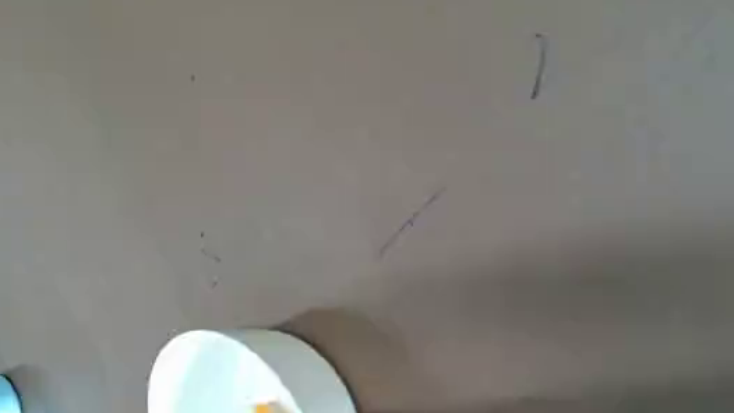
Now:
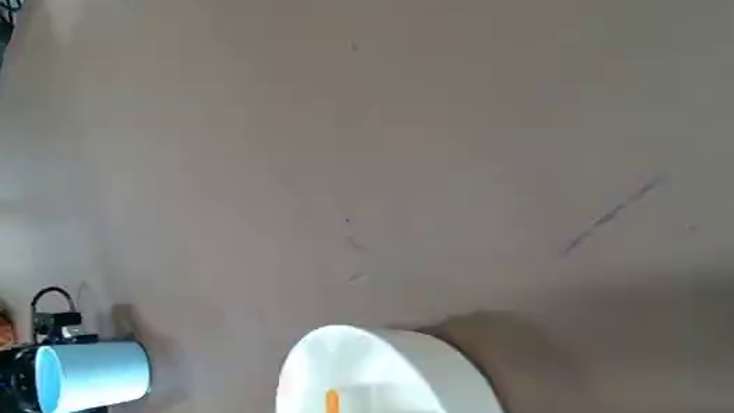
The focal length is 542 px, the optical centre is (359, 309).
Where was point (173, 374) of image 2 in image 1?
[45, 405]
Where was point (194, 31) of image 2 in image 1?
[35, 55]
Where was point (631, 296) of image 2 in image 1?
[435, 283]
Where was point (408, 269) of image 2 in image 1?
[258, 276]
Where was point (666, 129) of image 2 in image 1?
[444, 145]
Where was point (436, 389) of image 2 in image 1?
[285, 381]
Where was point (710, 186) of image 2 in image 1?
[479, 190]
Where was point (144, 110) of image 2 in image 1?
out of view
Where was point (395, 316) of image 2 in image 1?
[252, 320]
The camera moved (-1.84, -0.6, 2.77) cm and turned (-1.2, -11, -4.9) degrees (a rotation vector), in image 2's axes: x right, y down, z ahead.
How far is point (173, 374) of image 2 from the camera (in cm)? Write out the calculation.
Match in image 1: (45, 405)
Lens distortion: small
Corrected for the turn = (45, 405) rotated by (1.2, 11, 4.9) degrees = (166, 365)
Shift in y = 365 - 374 = -9 px, too small to triangulate
Depth ≈ 48.0 cm
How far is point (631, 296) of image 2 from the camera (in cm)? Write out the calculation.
Match in image 1: (435, 283)
Lens distortion: small
Corrected for the turn = (435, 283) rotated by (1.2, 11, 4.9) degrees = (548, 282)
Shift in x = 548 - 631 = -83 px
Pixels from centre = 548 - 359 = 189 px
Depth = (focal length * move right - pixels from centre * move ahead) / shift = (542 * (-1.84) - 189 * 2.77) / (-83) = (-997.28 - 523.53) / (-83) = -1520.81 / (-83) = 18.3 cm
